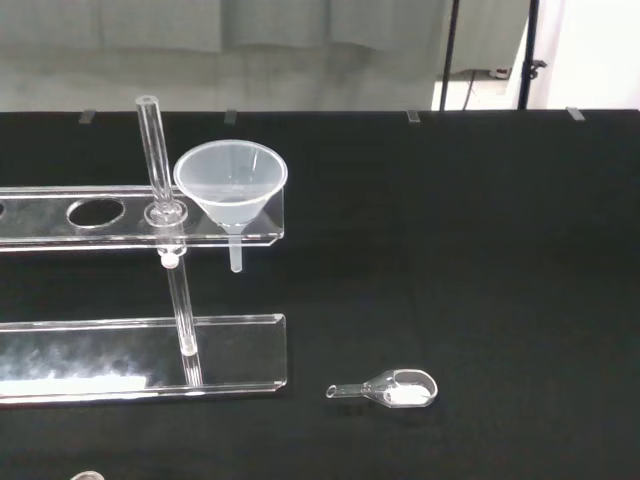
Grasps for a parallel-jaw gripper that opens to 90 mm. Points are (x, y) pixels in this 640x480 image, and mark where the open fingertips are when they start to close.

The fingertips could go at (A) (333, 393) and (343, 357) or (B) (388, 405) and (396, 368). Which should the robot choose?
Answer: B

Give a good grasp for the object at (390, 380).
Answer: [[361, 383], [441, 392]]

